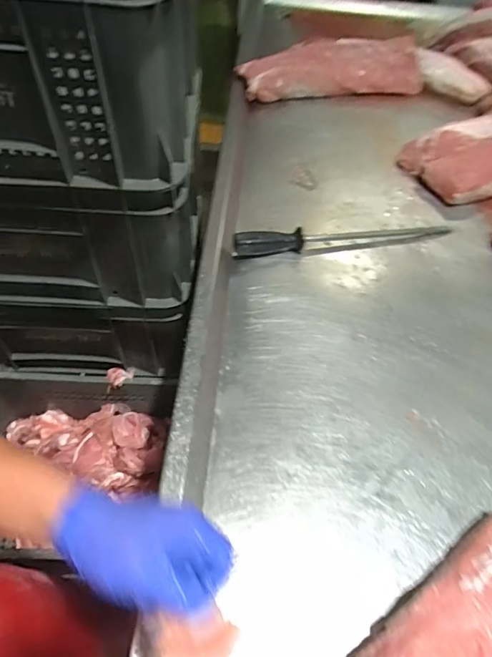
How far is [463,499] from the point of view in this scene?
56.1 centimetres

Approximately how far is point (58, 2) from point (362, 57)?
0.899 metres

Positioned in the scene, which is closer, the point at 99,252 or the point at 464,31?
the point at 99,252

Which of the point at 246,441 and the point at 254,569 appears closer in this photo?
the point at 254,569

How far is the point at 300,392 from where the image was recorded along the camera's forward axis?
636mm

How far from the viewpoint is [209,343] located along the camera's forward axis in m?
0.650

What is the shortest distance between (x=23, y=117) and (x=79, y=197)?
0.363 feet

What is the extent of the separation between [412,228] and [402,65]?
21.64 inches

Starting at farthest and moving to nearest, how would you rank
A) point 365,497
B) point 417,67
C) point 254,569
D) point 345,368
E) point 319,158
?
point 417,67, point 319,158, point 345,368, point 365,497, point 254,569

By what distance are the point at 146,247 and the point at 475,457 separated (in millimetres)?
536

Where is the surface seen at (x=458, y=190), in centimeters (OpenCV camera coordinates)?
(40.9, -26.5, 88.6)

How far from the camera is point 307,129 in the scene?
103.3cm

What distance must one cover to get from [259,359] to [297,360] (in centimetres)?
5.6

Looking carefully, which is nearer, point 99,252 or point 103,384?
point 99,252

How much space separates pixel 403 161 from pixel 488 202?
0.187m

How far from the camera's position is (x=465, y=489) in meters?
0.569

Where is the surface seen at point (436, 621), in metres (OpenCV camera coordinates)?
(0.176, 0.271, 0.426)

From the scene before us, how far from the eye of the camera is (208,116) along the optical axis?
82.33 inches

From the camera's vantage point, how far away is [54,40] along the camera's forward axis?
1.560 feet

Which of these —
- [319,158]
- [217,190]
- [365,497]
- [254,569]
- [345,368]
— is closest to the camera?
[254,569]

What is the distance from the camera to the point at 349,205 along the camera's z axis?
35.12 inches

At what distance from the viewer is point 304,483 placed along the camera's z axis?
0.560 m

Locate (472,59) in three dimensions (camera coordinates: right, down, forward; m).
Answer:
(0.572, -0.679, 1.164)
